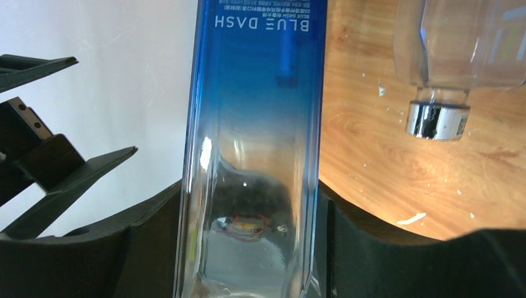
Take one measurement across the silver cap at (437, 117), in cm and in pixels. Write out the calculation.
Actual size ≈ 2.3 cm
Edges: (436, 140), (439, 103)
Size in the image = √((439 − 436)² + (140 − 103)²) = 37 px
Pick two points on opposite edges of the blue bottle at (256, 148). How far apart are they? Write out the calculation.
Actual size ≈ 5.8 cm
Edges: (186, 144), (318, 153)
Size in the image = √((318 − 186)² + (153 − 144)²) = 132 px
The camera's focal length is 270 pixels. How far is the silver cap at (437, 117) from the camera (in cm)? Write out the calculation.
Depth = focal length × actual size ÷ size in the image = 270 × 2.3 ÷ 37 = 16.8 cm
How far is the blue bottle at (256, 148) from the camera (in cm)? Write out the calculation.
Depth = focal length × actual size ÷ size in the image = 270 × 5.8 ÷ 132 = 11.9 cm
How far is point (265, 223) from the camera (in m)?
0.12
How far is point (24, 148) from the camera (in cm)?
25.1
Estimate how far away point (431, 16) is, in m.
0.14
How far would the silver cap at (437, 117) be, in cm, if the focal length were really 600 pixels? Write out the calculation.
Depth = focal length × actual size ÷ size in the image = 600 × 2.3 ÷ 37 = 37.3 cm
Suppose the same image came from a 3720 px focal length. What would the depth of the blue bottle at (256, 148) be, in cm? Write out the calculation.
Depth = focal length × actual size ÷ size in the image = 3720 × 5.8 ÷ 132 = 163.5 cm
